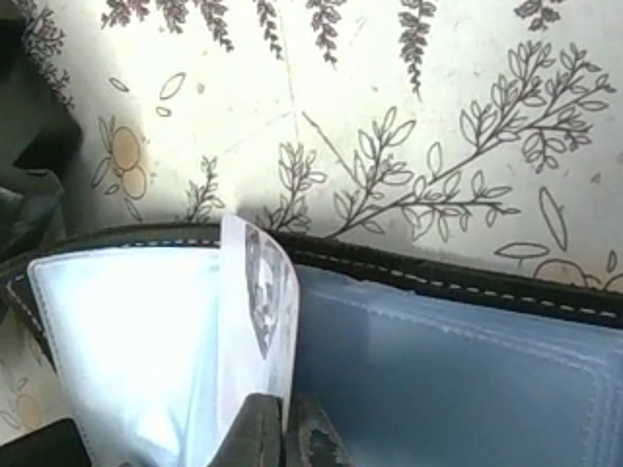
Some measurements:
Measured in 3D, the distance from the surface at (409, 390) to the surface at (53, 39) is twelve centimetres.
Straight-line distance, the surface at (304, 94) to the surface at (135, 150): five centimetres.
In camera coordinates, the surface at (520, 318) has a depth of thirteen centimetres.
